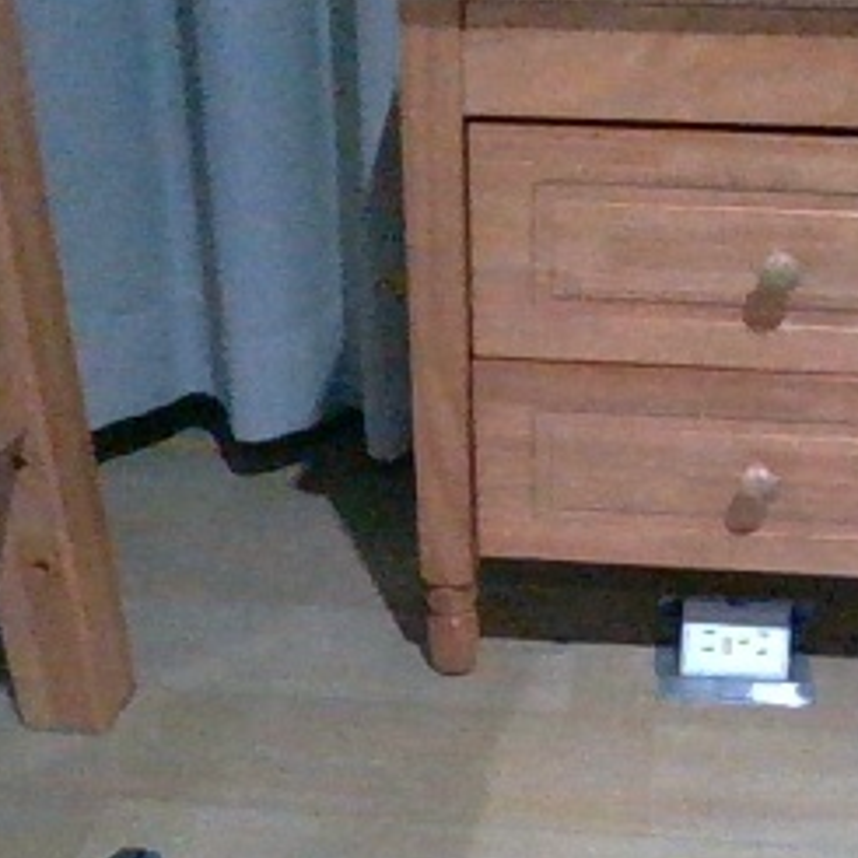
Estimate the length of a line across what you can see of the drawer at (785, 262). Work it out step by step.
True size ≈ 14.1 cm
Edge pixels: (780, 368), (792, 134)
Size in pixels = √((792 - 780)² + (368 - 134)²) = 234 px
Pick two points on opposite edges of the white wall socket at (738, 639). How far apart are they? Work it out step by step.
True size ≈ 7.9 cm
Edge pixels: (681, 639), (789, 639)
Size in pixels = 789 - 681 = 108 px
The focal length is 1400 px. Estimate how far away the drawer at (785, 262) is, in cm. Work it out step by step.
Depth = focal length · true size / size in pixels = 1400 · 14.1 / 234 = 84.4 cm
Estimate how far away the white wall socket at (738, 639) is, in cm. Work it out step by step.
Depth = focal length · true size / size in pixels = 1400 · 7.9 / 108 = 102.4 cm
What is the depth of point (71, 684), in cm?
92.8
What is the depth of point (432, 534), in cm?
96.1
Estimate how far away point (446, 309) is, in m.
0.87
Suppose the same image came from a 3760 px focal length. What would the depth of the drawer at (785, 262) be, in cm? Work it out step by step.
Depth = focal length · true size / size in pixels = 3760 · 14.1 / 234 = 226.6 cm
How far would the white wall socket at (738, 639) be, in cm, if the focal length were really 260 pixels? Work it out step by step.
Depth = focal length · true size / size in pixels = 260 · 7.9 / 108 = 19.0 cm
